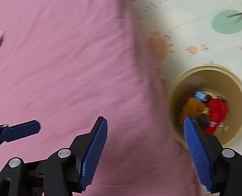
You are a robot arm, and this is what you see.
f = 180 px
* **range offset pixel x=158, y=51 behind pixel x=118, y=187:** 0.545 metres
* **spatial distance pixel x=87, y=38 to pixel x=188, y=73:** 0.330 metres
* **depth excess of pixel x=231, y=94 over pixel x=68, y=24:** 0.132 metres
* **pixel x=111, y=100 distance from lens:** 0.339 metres
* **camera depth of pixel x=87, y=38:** 0.391 metres
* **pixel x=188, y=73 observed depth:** 0.522 metres
